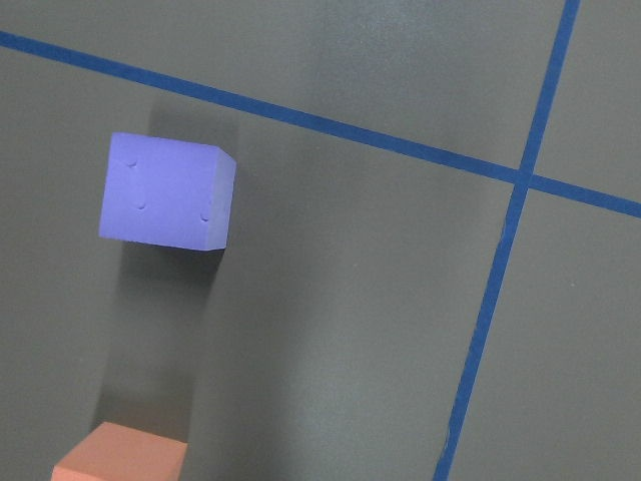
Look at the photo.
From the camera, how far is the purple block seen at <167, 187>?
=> 26.3 cm.
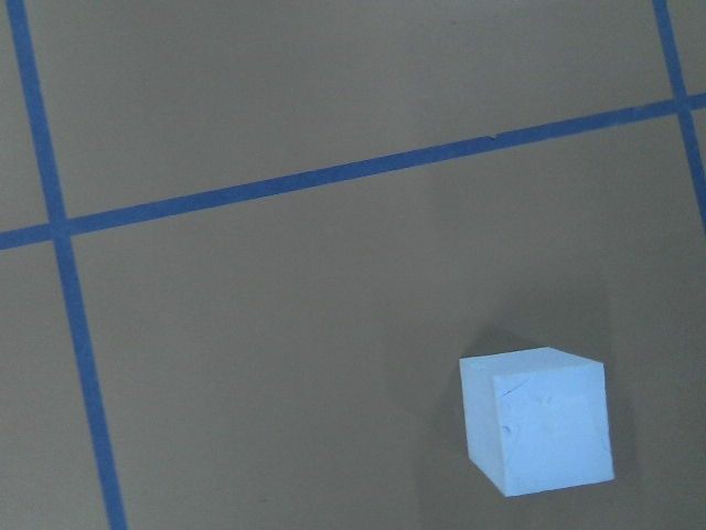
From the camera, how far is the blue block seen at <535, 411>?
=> 26.2 cm.
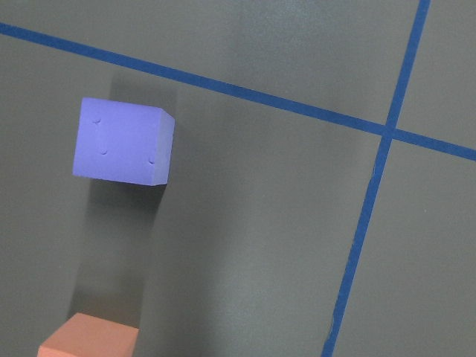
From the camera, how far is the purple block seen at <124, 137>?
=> 26.2 cm.
